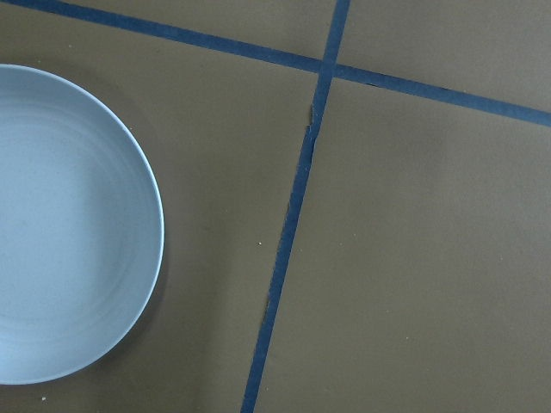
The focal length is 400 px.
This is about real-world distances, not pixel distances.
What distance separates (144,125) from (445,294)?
267 mm

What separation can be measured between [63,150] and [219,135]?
11.6 cm

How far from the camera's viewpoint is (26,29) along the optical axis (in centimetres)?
29.9

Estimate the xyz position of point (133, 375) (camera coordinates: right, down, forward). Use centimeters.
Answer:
(-11.3, 13.6, 31.6)

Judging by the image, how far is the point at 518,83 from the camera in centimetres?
30.0

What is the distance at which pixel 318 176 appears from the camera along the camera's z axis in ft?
1.00

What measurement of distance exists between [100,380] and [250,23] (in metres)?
0.30

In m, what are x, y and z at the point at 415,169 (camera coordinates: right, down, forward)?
(0.106, -0.028, 0.304)

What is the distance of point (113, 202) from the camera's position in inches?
11.80

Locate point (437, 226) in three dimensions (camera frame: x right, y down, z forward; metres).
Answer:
(0.124, 0.017, 0.307)

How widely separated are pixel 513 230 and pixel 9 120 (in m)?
0.39

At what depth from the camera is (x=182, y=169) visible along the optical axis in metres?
0.30

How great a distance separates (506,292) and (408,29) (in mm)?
216

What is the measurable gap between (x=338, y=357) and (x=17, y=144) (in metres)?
0.29

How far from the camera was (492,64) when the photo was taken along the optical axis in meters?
0.30

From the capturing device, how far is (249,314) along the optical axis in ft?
1.03

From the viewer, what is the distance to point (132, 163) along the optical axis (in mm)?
290

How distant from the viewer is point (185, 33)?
0.30 meters
